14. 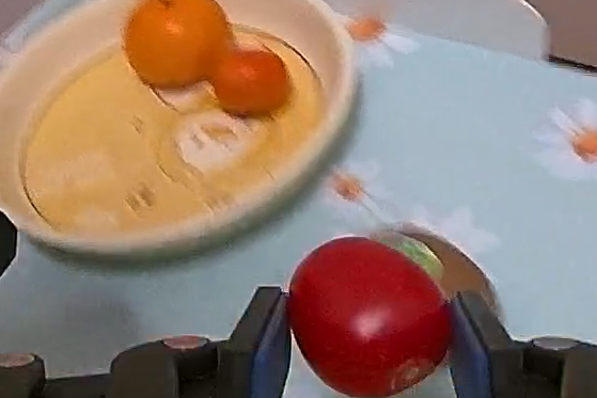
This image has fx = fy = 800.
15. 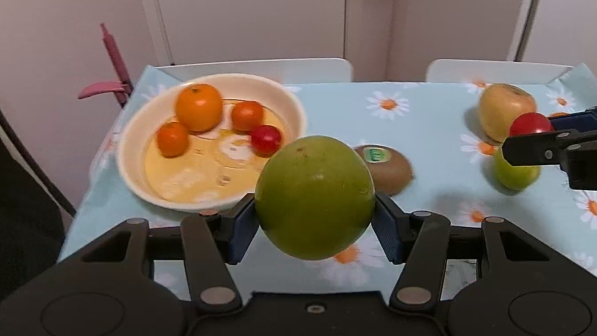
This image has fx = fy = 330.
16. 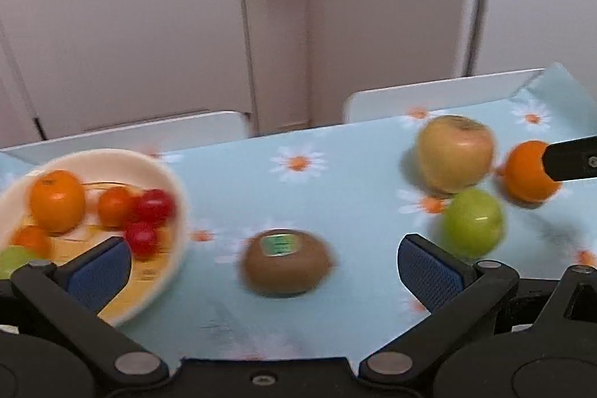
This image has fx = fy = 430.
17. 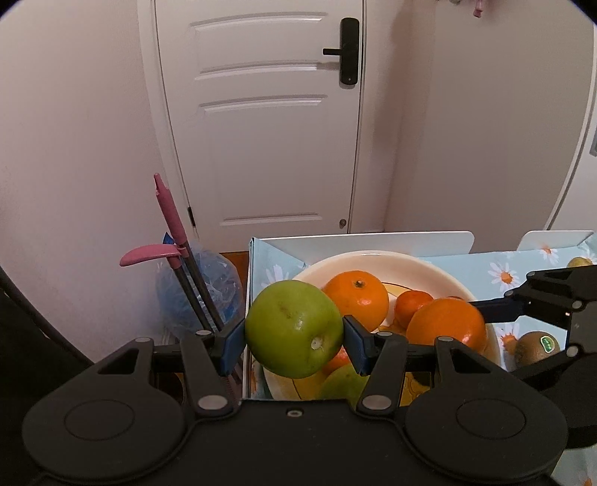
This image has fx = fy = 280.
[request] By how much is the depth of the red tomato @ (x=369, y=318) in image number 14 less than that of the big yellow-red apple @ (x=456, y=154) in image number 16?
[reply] 19.4 cm
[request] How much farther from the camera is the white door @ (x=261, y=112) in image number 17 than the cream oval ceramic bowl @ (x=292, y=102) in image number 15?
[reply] 60.6 cm
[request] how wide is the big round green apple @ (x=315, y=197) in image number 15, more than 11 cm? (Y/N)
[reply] N
